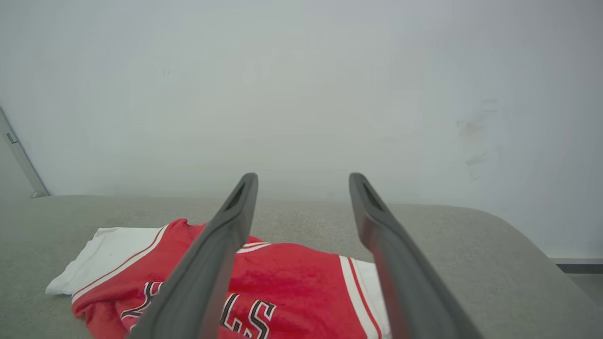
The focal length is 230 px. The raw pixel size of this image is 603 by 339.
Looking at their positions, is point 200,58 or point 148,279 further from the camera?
point 200,58

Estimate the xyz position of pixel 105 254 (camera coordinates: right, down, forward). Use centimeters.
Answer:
(-28.8, 12.8, 32.6)

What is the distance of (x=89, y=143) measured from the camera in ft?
2.25

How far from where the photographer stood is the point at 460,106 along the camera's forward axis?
1.657ft

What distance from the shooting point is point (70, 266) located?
1.004 ft

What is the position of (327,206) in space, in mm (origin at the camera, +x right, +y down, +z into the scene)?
(51, 76, 438)

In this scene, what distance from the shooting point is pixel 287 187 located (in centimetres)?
64.6

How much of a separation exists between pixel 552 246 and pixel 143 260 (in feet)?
3.24

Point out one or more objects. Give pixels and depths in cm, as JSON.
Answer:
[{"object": "garment", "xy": [292, 278], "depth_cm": 25.2}]

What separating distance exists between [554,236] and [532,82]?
452mm

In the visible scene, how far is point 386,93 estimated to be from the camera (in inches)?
20.28

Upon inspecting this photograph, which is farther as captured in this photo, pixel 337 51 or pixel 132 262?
pixel 337 51

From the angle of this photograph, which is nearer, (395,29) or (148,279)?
(148,279)

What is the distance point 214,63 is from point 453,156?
0.62m

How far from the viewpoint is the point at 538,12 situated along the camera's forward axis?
0.42 meters

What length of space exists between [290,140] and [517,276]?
0.48 m

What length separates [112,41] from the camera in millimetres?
548

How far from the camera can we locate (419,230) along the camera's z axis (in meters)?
0.36
